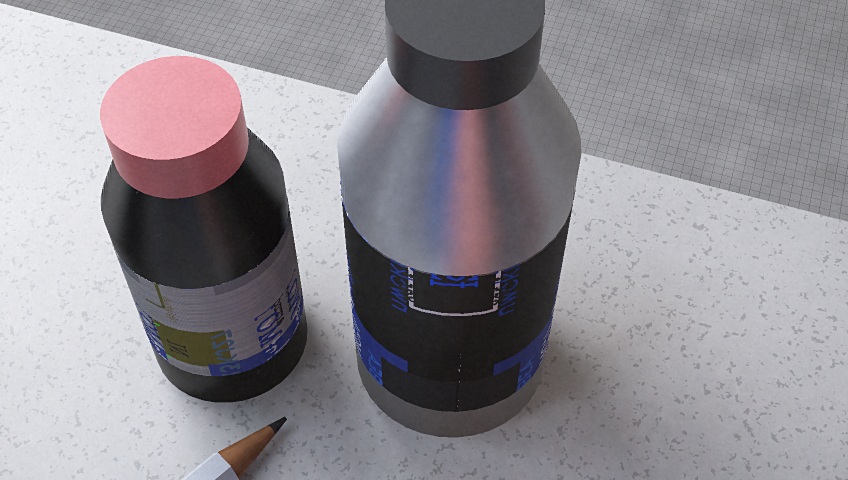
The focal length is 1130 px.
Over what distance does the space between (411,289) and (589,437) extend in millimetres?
83

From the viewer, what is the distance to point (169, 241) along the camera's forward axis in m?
0.250

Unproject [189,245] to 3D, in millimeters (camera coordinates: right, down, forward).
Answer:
(-52, 1, 250)

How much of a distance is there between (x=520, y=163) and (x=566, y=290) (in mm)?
111

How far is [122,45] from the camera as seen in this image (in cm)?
38.6

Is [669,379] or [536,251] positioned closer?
[536,251]

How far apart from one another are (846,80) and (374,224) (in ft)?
3.774

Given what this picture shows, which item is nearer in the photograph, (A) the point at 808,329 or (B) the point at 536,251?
(B) the point at 536,251

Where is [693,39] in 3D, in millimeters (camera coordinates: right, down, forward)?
(311, -231, 1302)

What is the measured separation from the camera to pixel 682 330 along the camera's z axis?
0.320 m

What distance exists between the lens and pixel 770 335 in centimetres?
31.9

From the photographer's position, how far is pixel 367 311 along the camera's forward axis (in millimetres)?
269

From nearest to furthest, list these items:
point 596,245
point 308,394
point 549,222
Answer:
point 549,222 → point 308,394 → point 596,245

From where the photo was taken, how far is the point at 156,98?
0.797 ft

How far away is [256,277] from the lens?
10.51 inches

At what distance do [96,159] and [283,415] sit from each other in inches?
4.36

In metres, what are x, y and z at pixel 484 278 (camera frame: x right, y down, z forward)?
(0.013, 0.008, 0.239)

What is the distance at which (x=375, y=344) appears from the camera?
0.277 m

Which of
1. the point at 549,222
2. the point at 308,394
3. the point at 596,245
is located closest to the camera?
the point at 549,222

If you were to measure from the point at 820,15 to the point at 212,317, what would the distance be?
3.961ft

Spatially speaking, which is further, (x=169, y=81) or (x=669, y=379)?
(x=669, y=379)

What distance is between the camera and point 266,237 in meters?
0.261

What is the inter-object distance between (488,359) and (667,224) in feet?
0.325
